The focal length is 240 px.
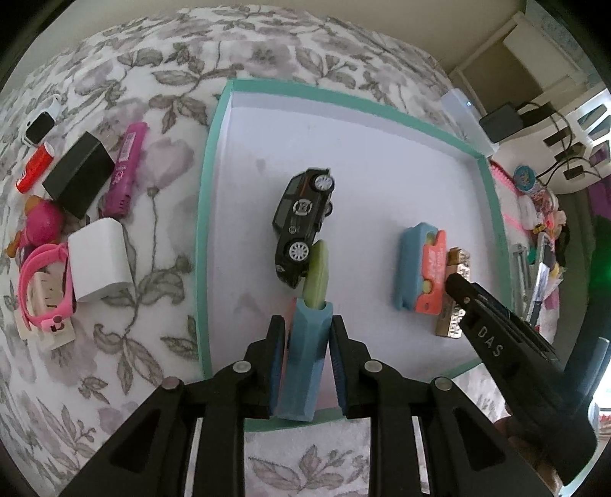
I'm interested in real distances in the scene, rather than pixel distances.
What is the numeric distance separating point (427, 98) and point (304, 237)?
0.989 feet

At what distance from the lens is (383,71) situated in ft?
0.726

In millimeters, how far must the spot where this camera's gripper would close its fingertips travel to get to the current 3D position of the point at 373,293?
63

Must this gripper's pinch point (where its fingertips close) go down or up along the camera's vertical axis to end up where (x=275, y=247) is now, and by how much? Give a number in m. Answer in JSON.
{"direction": "up", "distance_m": 0.045}

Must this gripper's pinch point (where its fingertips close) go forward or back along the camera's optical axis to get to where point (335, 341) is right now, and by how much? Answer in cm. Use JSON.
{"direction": "back", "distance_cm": 3.3}

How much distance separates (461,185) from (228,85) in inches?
10.14

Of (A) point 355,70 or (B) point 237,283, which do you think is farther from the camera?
(A) point 355,70

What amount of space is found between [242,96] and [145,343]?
0.194 metres

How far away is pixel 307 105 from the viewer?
165 mm

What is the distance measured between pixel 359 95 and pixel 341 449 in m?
0.336

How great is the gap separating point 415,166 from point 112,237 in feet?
0.836

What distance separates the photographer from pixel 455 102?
23.2cm

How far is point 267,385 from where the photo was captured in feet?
0.235

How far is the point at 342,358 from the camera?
84 mm

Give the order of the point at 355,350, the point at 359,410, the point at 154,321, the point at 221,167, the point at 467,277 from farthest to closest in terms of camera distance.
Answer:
1. the point at 467,277
2. the point at 221,167
3. the point at 154,321
4. the point at 355,350
5. the point at 359,410

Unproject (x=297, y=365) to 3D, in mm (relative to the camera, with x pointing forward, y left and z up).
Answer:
(107, 3, -50)

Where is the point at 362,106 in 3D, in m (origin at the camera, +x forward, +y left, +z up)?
(0.166, -0.050, 0.135)

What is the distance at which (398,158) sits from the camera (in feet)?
0.634

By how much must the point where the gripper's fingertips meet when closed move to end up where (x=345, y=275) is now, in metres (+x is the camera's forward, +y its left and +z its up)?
(0.031, -0.029, 0.026)

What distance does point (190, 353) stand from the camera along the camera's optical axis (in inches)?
5.12

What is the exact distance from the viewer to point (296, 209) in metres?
0.128

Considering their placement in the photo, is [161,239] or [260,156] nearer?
[161,239]

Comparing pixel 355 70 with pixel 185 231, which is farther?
pixel 355 70

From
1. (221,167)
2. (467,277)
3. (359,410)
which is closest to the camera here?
(359,410)

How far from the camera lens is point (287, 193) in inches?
5.38

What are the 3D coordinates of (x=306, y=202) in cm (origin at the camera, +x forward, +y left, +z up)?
(12.8, -0.1, 3.4)

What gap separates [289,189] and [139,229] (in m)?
0.106
